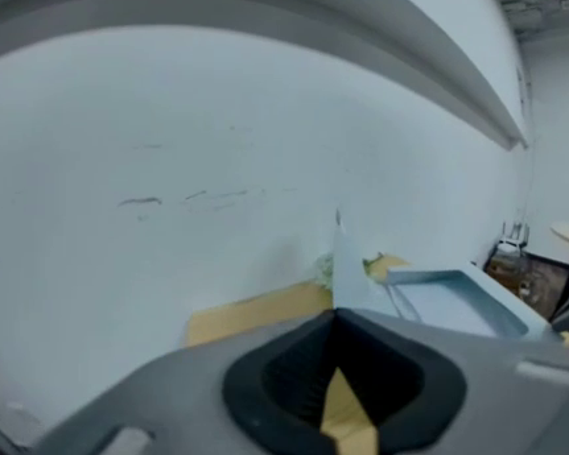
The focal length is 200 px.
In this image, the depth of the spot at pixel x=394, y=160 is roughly twenty-one inches.
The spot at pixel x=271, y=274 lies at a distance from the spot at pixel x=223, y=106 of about fifteen inches.
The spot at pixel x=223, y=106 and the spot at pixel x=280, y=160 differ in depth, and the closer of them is the spot at pixel x=223, y=106.
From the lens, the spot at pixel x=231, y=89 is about fourteen inches away.
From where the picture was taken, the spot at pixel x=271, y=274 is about nineteen inches away.
